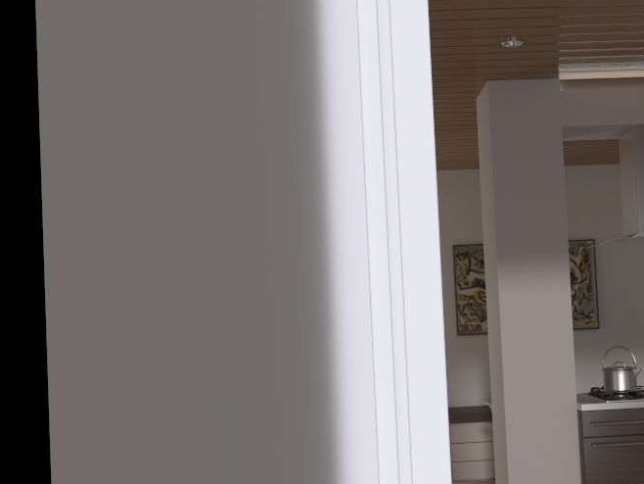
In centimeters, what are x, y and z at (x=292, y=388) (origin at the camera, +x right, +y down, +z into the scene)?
(-4, 21, 125)

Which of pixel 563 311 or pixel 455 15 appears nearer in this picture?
pixel 455 15

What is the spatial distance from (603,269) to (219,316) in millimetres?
6898

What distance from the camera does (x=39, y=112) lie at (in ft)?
4.24

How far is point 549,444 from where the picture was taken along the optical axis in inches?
182

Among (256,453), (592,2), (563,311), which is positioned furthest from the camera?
(563,311)

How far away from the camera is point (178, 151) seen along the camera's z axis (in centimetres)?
128

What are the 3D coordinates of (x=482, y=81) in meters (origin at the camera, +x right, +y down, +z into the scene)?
(0.89, -0.89, 4.82)

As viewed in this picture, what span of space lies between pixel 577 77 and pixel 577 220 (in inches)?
122

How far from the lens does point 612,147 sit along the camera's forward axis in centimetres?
690

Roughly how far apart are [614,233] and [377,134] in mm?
6852

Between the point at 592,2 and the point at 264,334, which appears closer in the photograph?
the point at 264,334

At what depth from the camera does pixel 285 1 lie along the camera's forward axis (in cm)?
130

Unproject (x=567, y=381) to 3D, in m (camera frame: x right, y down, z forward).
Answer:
(1.34, 0.76, 4.65)

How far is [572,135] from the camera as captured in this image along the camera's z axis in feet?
16.5

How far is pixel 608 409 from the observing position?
4550 millimetres

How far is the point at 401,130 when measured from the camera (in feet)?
4.30

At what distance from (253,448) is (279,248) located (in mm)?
290

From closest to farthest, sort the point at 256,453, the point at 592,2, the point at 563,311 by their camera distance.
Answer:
1. the point at 256,453
2. the point at 592,2
3. the point at 563,311

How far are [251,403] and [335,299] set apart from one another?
19cm

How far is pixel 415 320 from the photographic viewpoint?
1286 mm

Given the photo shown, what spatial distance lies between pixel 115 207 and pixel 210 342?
9.4 inches

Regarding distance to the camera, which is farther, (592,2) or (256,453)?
(592,2)
